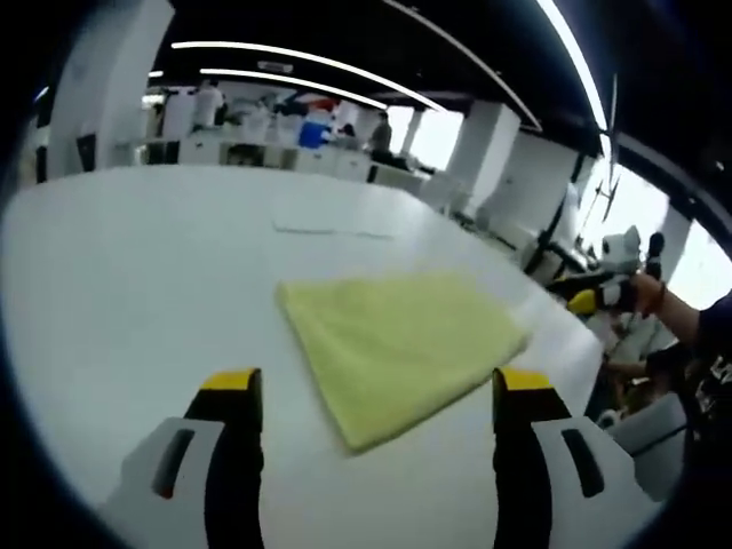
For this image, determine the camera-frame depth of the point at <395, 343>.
Estimated at 28.7 cm.
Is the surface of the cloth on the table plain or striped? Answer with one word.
Plain
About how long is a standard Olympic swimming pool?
A standard Olympic swimming pool is 50 metres long.
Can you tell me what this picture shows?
A fisheye view shows two gripper fingers over a white table with a yellow cloth on it, in a large room with strip lights and people in the background.
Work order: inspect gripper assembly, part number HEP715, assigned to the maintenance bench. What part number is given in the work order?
The part number in the work order is HEP715.
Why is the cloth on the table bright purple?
The cloth on the table is actually yellow, not purple.
